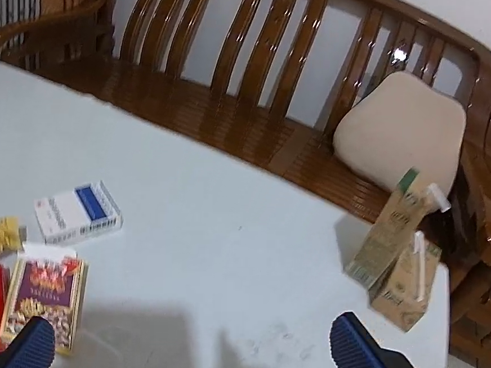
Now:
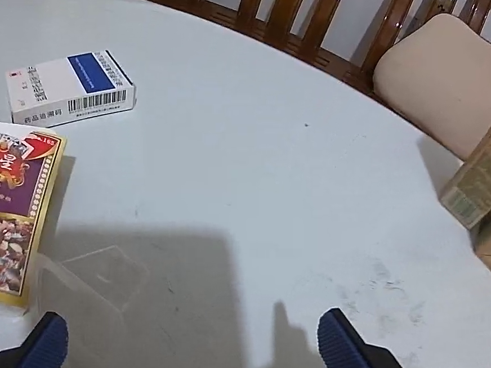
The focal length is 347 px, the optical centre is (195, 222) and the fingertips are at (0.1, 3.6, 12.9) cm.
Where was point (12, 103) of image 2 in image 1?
[43, 229]
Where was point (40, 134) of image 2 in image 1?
[69, 258]
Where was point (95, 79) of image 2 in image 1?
[95, 209]
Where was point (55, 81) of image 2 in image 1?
[69, 212]
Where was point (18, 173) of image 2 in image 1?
[61, 283]
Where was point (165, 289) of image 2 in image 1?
[145, 342]
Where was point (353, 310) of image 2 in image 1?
[258, 353]
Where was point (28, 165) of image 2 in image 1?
[66, 278]
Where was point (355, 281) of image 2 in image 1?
[261, 334]
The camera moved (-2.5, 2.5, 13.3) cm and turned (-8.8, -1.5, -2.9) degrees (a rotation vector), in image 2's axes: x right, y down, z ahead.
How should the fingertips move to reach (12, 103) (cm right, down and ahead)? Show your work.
In image 1: (43, 229)
Lens distortion: too large to triangulate
Estimated depth ~ 18.9 cm
Right of the camera ~ -11.6 cm
Down from the camera ~ -7.6 cm
From the fingertips = (right, down, depth) - fingertips = (-11.6, -7.6, 18.9) - (0.1, 3.6, 12.9) = (-11.7, -11.2, 6.0) cm
Between the fingers? no
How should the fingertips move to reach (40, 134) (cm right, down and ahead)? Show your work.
In image 1: (69, 258)
Lens distortion: too large to triangulate
Estimated depth ~ 15.5 cm
Right of the camera ~ -7.6 cm
Down from the camera ~ -4.3 cm
From the fingertips = (right, down, depth) - fingertips = (-7.6, -4.3, 15.5) - (0.1, 3.6, 12.9) = (-7.7, -7.9, 2.6) cm
Between the fingers? no
